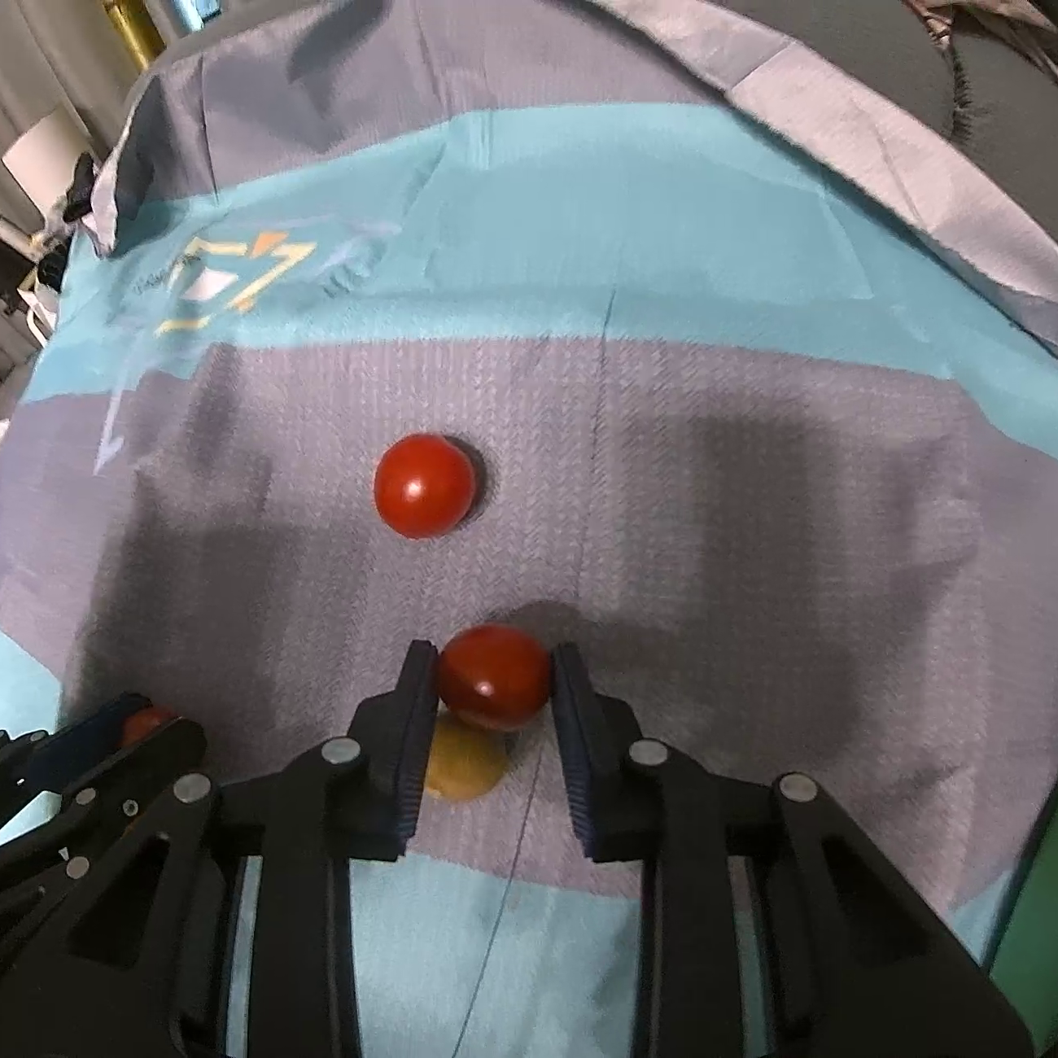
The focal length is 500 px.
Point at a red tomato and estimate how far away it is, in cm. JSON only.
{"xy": [422, 475], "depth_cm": 14.1}
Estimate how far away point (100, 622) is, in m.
0.141
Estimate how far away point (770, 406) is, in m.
0.129
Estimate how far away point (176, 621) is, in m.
0.160
